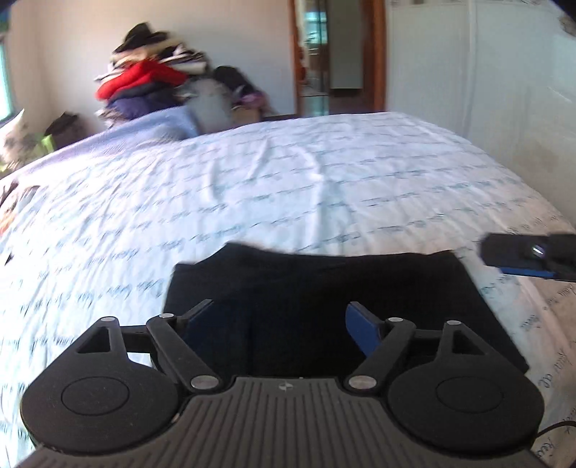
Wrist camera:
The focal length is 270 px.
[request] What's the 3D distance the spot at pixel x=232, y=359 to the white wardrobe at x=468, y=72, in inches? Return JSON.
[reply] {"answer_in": 46.0}
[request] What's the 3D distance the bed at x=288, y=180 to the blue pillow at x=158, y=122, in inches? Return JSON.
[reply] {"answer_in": 34.1}
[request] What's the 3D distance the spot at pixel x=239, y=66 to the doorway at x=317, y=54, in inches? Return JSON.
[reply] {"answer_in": 81.3}
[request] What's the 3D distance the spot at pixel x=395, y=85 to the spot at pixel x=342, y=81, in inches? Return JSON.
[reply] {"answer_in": 106.2}
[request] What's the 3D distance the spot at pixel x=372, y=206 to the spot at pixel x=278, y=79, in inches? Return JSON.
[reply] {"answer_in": 93.3}
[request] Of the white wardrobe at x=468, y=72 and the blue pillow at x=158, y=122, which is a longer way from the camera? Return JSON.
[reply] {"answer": "blue pillow"}
